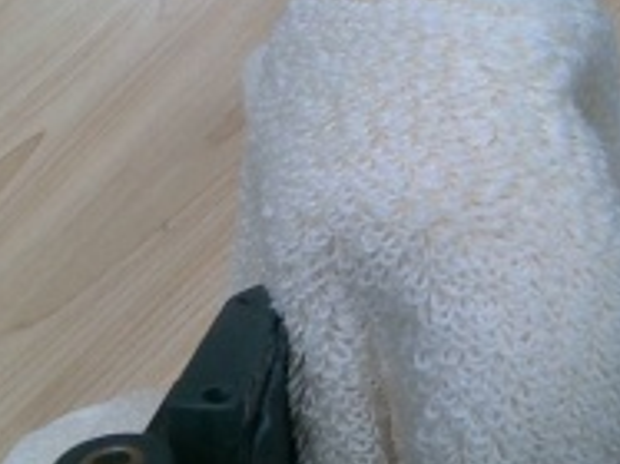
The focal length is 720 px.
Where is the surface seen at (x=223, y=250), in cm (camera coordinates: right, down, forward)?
(-2.8, 0.6, 24.4)

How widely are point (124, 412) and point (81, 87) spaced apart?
12.8 cm

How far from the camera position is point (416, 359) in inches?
3.21

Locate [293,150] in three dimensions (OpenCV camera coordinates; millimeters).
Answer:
(-2, -11, 98)

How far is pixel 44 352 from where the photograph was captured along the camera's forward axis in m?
0.235

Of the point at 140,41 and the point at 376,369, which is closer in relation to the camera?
the point at 376,369

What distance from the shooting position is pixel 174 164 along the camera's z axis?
261 millimetres

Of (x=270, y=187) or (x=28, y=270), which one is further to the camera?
(x=28, y=270)

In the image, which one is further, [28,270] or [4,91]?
[4,91]

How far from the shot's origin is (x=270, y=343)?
3.43 inches

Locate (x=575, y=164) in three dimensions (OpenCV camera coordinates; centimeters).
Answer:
(3.3, -0.8, 8.7)

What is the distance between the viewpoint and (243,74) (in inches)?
10.88

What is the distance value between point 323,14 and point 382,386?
0.058m

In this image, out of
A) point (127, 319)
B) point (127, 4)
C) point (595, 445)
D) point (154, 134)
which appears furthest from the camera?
point (127, 4)

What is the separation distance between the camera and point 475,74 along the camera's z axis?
0.309 ft

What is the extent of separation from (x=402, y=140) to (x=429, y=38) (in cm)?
1.7

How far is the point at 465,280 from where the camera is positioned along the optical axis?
82mm

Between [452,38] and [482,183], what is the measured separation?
0.024m

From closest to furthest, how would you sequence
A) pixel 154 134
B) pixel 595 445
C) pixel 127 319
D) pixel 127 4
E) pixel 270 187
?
pixel 595 445
pixel 270 187
pixel 127 319
pixel 154 134
pixel 127 4

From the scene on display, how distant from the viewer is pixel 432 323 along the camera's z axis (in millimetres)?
81

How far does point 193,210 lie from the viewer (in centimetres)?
25.2

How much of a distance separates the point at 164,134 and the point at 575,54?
19.2cm

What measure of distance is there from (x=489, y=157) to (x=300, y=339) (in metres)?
0.033
